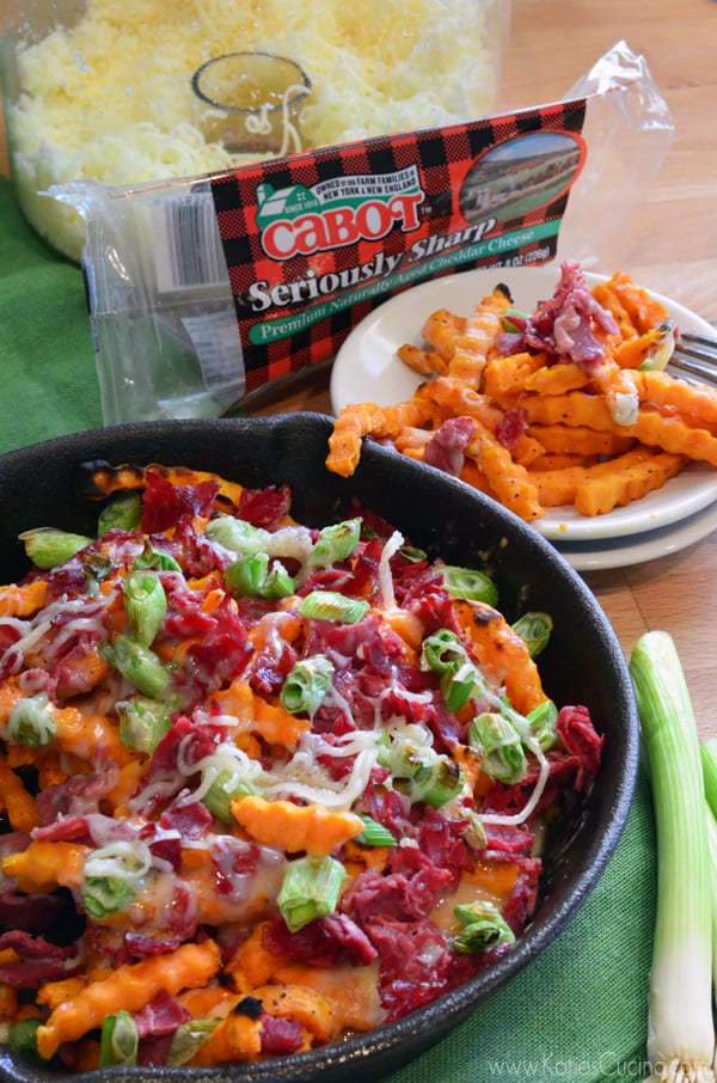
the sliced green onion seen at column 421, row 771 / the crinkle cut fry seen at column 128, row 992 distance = 3.6 inches
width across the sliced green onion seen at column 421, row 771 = 0.5 inches
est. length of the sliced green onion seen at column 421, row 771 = 1.0 inches
